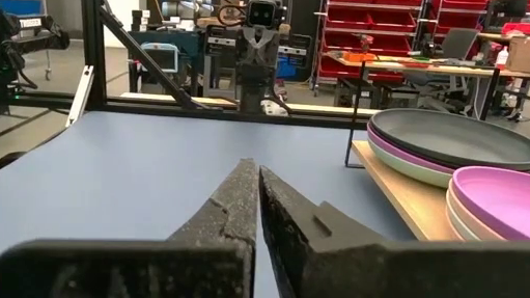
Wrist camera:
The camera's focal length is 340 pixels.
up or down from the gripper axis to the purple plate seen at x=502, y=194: Down
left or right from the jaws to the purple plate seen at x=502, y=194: Right
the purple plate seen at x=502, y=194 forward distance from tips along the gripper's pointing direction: 16.9 cm
